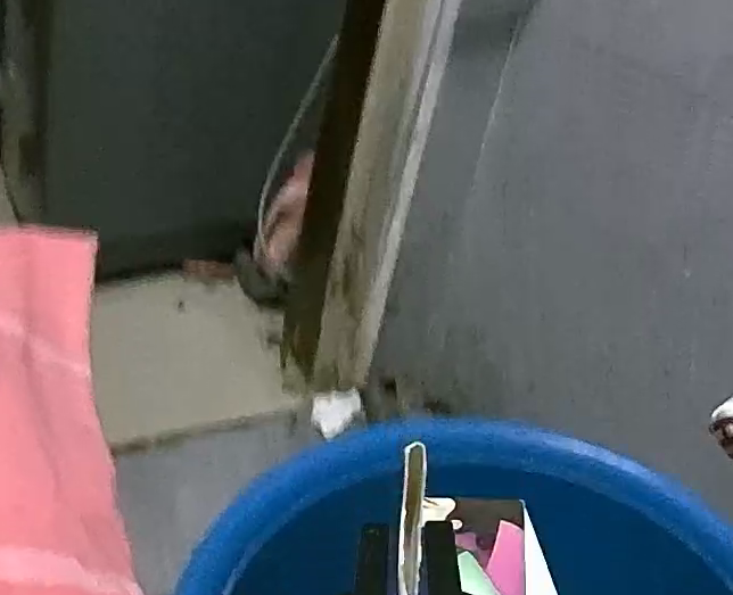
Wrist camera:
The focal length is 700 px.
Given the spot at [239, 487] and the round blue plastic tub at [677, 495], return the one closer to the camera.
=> the round blue plastic tub at [677, 495]
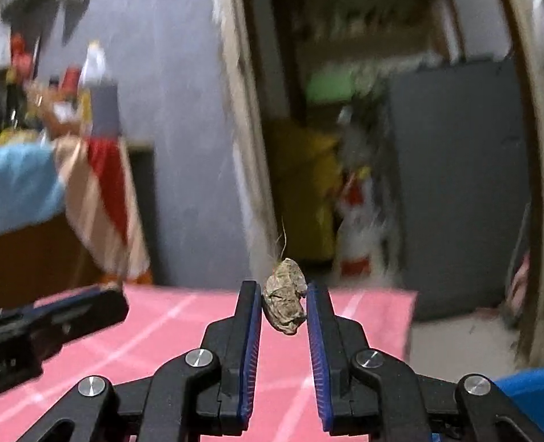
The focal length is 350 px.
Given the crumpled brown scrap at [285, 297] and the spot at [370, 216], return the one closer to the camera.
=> the crumpled brown scrap at [285, 297]
